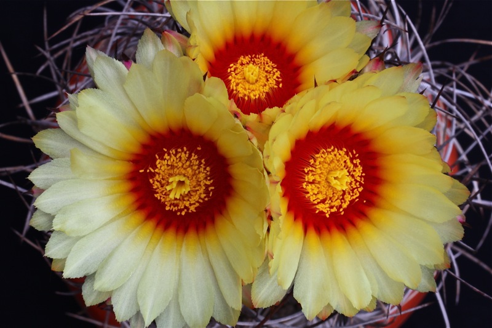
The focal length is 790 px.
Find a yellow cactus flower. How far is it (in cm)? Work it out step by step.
Position in the image: (357, 197)
Edge pixels: (325, 317), (384, 69)
Apparent size = sqrt((384 - 325)^2 + (317 - 69)^2) = 255 px
True size ≈ 6.8 cm
Depth = focal length * true size / apparent size = 790 * 6.8 / 255 = 21.1 cm
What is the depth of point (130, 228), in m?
0.219
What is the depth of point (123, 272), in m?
0.211
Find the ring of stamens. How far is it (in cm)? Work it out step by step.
Position in the image: (333, 180)
Edge pixels: (321, 211), (344, 148)
Apparent size = sqrt((344 - 321)^2 + (211 - 148)^2) = 67 px
True size ≈ 1.9 cm
Depth = focal length * true size / apparent size = 790 * 1.9 / 67 = 22.4 cm
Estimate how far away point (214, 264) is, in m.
0.213
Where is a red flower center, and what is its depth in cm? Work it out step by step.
Position in the image: (331, 178)
Edge pixels: (305, 230), (352, 132)
Apparent size = sqrt((352 - 305)^2 + (230 - 132)^2) = 109 px
True size ≈ 3.1 cm
Depth = focal length * true size / apparent size = 790 * 3.1 / 109 = 22.5 cm
